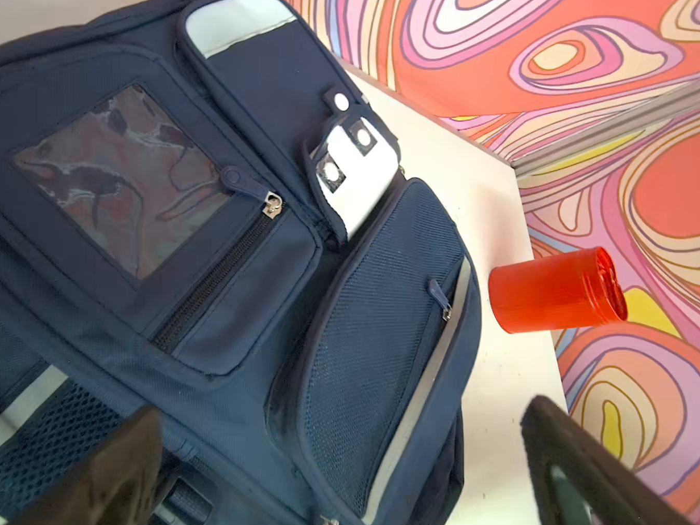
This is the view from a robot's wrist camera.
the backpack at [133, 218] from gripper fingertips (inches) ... 6
